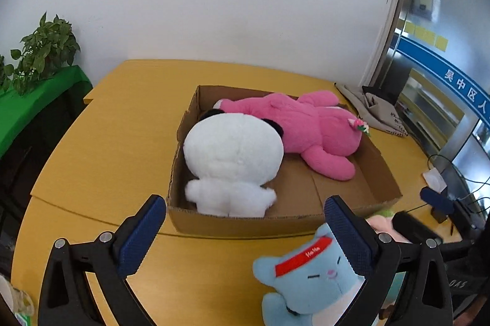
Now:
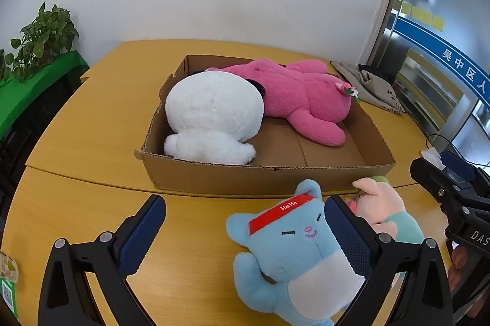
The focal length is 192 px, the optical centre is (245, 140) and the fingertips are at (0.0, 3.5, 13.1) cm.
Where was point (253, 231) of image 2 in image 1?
[279, 274]
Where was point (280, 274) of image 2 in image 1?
[305, 309]
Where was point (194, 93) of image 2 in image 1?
[219, 144]
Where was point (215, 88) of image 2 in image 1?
[240, 139]
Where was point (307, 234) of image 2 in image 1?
[330, 276]
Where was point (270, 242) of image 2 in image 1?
[297, 284]
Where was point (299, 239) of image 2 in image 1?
[322, 280]
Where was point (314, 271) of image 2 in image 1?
[335, 305]
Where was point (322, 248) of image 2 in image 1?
[342, 286]
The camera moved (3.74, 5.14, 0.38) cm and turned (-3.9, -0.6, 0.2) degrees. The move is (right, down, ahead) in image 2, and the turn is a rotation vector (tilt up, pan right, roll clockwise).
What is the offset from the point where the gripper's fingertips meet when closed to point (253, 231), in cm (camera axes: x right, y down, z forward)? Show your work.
Same point in image 1: (279, 274)
Lens distortion: too large to triangulate
Depth by eye ≈ 20.2 cm
Right of the camera ≈ 0.9 cm
Down from the camera ≈ 10.4 cm
Offset = (right, down, depth) − fingertips = (0.9, 10.4, 20.2) − (0.0, 3.5, 13.1) = (0.9, 6.9, 7.1) cm
Between the fingers? no
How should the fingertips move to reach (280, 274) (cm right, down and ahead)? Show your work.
Same point in image 1: (305, 309)
Lens distortion: too large to triangulate
Depth by eye ≈ 16.1 cm
Right of the camera ≈ 3.6 cm
Down from the camera ≈ 13.9 cm
Offset = (right, down, depth) − fingertips = (3.6, 13.9, 16.1) − (0.0, 3.5, 13.1) = (3.6, 10.4, 3.0) cm
Between the fingers? no
